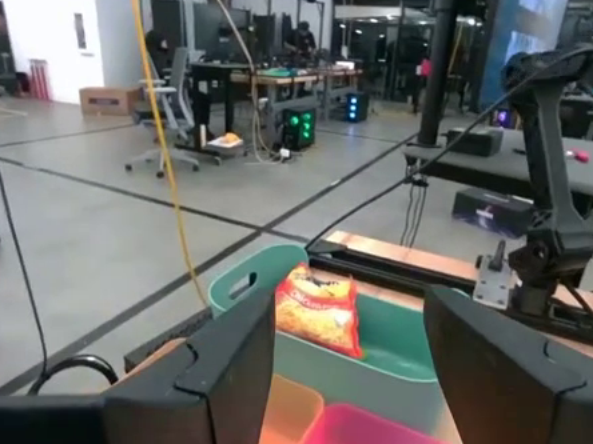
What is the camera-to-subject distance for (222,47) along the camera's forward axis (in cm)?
435.2

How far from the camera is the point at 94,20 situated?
18.356 ft

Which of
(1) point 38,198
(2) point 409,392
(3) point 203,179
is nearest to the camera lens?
(2) point 409,392

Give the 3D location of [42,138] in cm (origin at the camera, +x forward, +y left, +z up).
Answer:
(482.5, 281.4, 93.1)

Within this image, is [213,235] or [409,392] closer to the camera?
[409,392]

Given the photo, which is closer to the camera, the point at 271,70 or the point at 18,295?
the point at 18,295

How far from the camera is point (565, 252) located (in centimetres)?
57.3

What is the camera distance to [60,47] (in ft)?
19.356

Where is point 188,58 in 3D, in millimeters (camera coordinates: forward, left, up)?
(3998, 987, 1511)

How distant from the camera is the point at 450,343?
0.089m

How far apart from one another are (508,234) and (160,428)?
3.333 metres

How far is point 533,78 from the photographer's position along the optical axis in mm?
593

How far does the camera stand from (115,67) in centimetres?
594.4

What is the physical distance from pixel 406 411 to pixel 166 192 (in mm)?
3273

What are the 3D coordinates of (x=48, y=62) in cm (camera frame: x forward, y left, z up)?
(605.0, 343.9, 222.6)

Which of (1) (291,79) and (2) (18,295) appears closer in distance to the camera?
(2) (18,295)

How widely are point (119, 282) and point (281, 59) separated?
3.866 meters

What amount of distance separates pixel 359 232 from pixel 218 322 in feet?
9.427

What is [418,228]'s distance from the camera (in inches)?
121.27

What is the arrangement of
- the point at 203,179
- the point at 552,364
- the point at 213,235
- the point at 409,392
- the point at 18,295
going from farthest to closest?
the point at 203,179, the point at 213,235, the point at 18,295, the point at 409,392, the point at 552,364

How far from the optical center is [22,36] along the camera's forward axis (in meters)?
6.005

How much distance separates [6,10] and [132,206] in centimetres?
476.4

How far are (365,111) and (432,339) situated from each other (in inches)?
249.12
